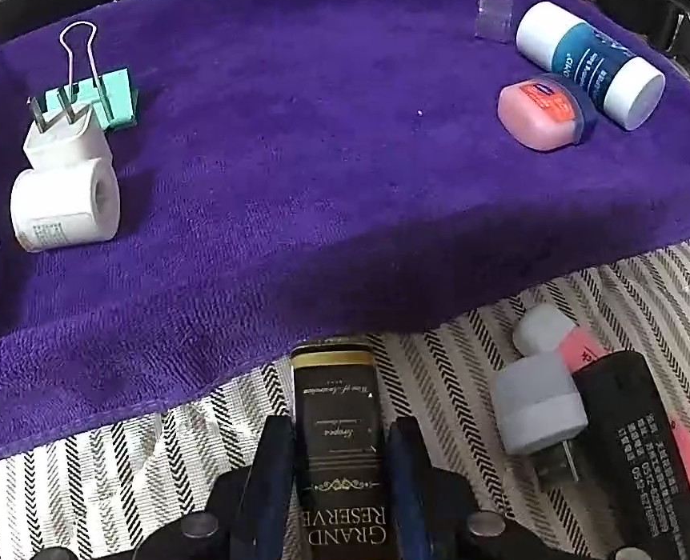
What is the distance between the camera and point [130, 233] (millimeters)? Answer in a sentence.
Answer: The range from the camera to point [130, 233] is 158 millimeters.
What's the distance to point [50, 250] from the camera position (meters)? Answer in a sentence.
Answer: Relative to the camera, point [50, 250] sits at a depth of 0.15 meters.
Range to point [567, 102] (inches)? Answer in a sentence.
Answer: Point [567, 102] has a depth from the camera of 7 inches.
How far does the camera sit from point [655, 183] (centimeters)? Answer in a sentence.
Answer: The range from the camera to point [655, 183] is 13 centimeters.
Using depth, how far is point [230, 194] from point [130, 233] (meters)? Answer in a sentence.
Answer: distance from point [230, 194] to point [130, 233] is roughly 0.04 meters
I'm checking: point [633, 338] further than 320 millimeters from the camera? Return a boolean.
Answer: False
